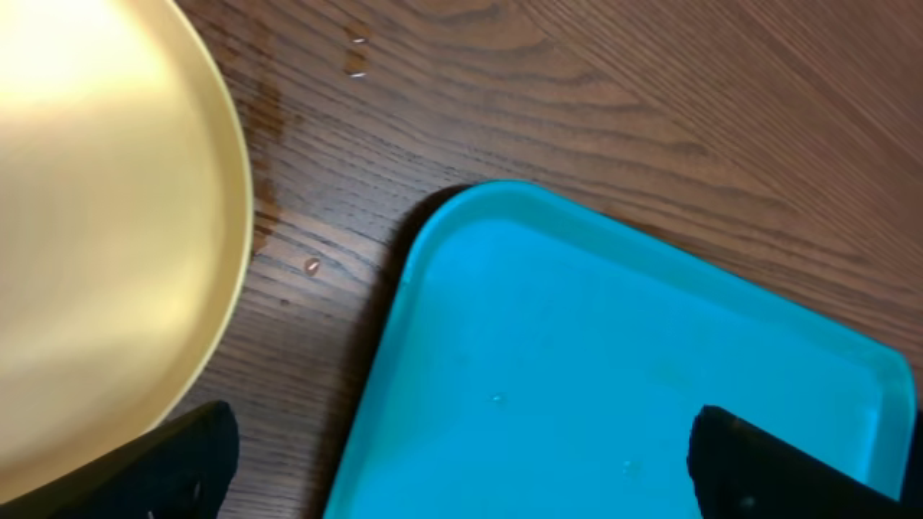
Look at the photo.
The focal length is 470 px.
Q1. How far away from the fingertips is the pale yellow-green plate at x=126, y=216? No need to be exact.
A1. Approx. 13 cm

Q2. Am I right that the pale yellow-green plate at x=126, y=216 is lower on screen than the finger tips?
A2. No

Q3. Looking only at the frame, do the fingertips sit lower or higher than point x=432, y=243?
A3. Lower

